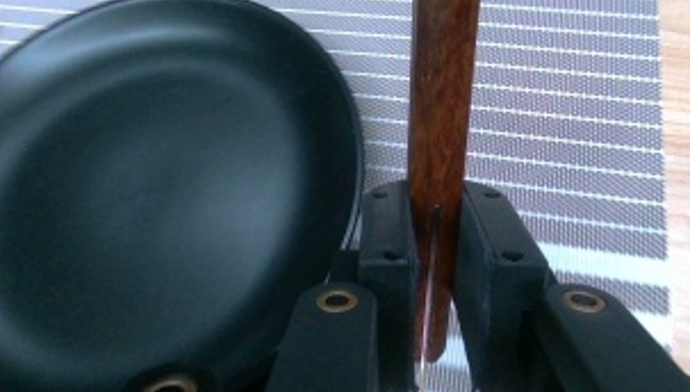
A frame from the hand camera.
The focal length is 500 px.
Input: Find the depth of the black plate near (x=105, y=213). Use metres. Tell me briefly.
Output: About 0.237 m from the camera.
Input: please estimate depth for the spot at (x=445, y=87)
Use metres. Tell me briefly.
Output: Roughly 0.083 m.
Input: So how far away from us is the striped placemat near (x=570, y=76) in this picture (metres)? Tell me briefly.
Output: Roughly 0.230 m.
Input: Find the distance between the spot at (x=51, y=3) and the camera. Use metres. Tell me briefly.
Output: 0.312 m.
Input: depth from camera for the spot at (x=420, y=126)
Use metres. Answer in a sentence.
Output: I'd estimate 0.088 m.
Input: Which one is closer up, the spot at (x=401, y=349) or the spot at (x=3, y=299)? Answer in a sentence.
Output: The spot at (x=401, y=349) is closer to the camera.
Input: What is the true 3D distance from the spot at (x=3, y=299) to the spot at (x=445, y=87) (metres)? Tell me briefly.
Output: Around 0.227 m, point to point.
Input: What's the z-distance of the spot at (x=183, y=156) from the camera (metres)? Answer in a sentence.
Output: It's roughly 0.242 m from the lens.
